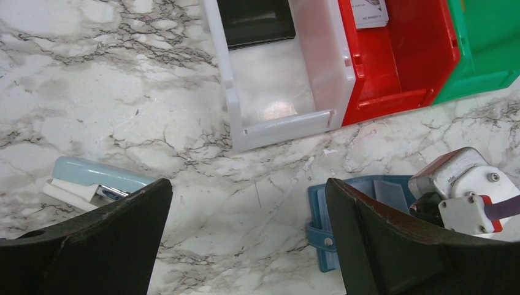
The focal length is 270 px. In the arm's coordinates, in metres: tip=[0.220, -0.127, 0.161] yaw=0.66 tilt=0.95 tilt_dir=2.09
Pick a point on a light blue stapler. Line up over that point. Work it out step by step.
Light blue stapler: at (89, 184)
Going straight down, the gripper lands at: (229, 176)
Gap right in the image ~ -0.131 m
Gap up in the image ~ -0.005 m
Image right, in the arm's axes = (cos(yaw), sin(yaw)) = (cos(0.66), sin(0.66)) = (0.790, 0.613)
Image up, in the arm's axes = (-sin(yaw), cos(yaw)) = (-0.613, 0.790)
Move = gap right * image right + gap up * image up = -0.131 * (0.790, 0.613) + (-0.005) * (-0.613, 0.790) = (-0.100, -0.084) m
Target = tip + move = (0.220, -0.127) + (-0.100, -0.084) = (0.120, -0.211) m
Distance to move = sqrt((-0.100)**2 + (-0.084)**2) = 0.131 m
Already lined up (within 0.02 m)? 0.131 >= 0.02, so no
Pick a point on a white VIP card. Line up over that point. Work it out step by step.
White VIP card: at (373, 13)
Going straight down, the gripper lands at: (229, 176)
Gap right in the image ~ 0.171 m
Gap up in the image ~ 0.195 m
Image right, in the arm's axes = (cos(yaw), sin(yaw)) = (cos(0.66), sin(0.66)) = (0.790, 0.613)
Image up, in the arm's axes = (-sin(yaw), cos(yaw)) = (-0.613, 0.790)
Move = gap right * image right + gap up * image up = 0.171 * (0.790, 0.613) + 0.195 * (-0.613, 0.790) = (0.016, 0.259) m
Target = tip + move = (0.220, -0.127) + (0.016, 0.259) = (0.236, 0.132) m
Distance to move = sqrt(0.016**2 + 0.259**2) = 0.259 m
Already lined up (within 0.02 m)? 0.259 >= 0.02, so no
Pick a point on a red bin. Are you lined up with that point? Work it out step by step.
Red bin: at (405, 53)
Going straight down, the gripper lands at: (229, 176)
Gap right in the image ~ 0.211 m
Gap up in the image ~ 0.146 m
Image right, in the arm's axes = (cos(yaw), sin(yaw)) = (cos(0.66), sin(0.66)) = (0.790, 0.613)
Image up, in the arm's axes = (-sin(yaw), cos(yaw)) = (-0.613, 0.790)
Move = gap right * image right + gap up * image up = 0.211 * (0.790, 0.613) + 0.146 * (-0.613, 0.790) = (0.077, 0.245) m
Target = tip + move = (0.220, -0.127) + (0.077, 0.245) = (0.297, 0.118) m
Distance to move = sqrt(0.077**2 + 0.245**2) = 0.257 m
Lined up (within 0.02 m)? 0.257 >= 0.02, so no
